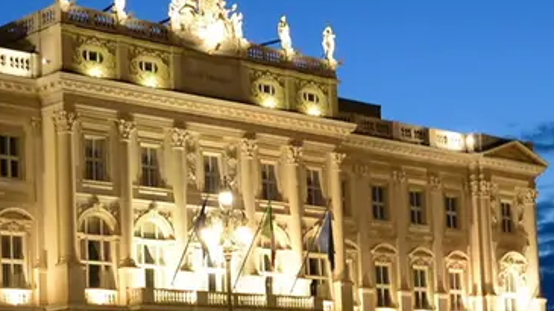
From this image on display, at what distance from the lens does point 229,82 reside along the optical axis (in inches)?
2631

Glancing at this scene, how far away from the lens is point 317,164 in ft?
231

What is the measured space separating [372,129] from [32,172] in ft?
67.4

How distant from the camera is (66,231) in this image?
59198mm

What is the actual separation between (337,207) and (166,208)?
9.95 meters

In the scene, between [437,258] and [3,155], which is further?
[437,258]

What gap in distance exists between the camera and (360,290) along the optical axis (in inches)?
2884

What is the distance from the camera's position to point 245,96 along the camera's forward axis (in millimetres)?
67174

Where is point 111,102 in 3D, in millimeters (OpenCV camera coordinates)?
(-5907, -1905, 61633)

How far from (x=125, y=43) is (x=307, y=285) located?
1266 centimetres

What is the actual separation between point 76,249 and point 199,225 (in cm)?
450

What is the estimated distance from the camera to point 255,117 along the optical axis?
6719 cm

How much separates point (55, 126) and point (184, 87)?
254 inches

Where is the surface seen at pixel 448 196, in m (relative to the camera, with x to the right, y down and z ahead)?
(7.77, 1.87, 79.37)

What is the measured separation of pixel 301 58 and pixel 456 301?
15.3 m

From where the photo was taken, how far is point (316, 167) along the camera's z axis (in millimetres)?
70211

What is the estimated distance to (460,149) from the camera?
264ft

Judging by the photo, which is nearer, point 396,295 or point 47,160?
point 47,160

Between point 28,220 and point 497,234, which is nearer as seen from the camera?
point 28,220

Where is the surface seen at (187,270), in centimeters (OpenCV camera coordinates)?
(-327, 423, 6326)

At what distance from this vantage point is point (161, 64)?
210ft
